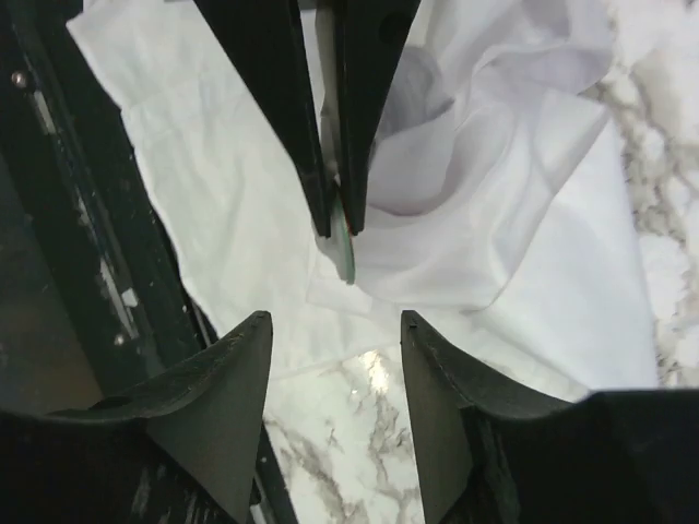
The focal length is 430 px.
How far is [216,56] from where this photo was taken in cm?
32.4

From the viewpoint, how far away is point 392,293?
330mm

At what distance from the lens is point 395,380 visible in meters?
0.36

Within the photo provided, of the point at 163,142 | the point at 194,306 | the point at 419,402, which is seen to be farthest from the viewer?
the point at 194,306

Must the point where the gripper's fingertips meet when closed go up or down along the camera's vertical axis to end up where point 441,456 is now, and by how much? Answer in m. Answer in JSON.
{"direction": "down", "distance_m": 0.017}

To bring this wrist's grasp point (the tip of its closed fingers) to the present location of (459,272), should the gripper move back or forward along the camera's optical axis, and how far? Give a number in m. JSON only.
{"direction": "forward", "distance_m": 0.165}

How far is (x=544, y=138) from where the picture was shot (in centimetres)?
29.5

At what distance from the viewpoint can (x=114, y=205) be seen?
37.3 cm

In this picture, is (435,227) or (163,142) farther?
(163,142)

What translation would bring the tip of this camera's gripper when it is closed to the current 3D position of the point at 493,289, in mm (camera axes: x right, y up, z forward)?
(110, 1, 167)

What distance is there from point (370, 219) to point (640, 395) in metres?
0.29

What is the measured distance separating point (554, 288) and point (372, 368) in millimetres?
155

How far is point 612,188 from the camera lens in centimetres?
29.4

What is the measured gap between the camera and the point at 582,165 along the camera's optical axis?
29.4cm

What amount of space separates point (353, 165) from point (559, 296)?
0.754 ft

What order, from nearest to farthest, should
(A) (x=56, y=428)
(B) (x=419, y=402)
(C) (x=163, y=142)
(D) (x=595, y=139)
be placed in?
1. (A) (x=56, y=428)
2. (B) (x=419, y=402)
3. (D) (x=595, y=139)
4. (C) (x=163, y=142)

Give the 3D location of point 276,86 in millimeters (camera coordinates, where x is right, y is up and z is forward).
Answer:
(-18, 43, 104)

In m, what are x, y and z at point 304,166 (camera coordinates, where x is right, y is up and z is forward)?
(-0.015, 0.029, 0.129)

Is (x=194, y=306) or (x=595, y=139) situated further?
(x=194, y=306)

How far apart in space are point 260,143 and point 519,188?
0.20 meters

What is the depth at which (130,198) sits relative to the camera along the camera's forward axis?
14.52 inches

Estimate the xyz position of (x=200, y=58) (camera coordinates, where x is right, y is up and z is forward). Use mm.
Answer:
(-117, 158, 327)

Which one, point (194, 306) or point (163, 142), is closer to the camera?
point (163, 142)

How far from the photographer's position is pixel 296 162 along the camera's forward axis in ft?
0.42

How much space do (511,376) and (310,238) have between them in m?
0.19

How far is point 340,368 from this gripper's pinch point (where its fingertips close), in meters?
0.23

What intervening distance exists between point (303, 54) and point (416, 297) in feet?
0.81
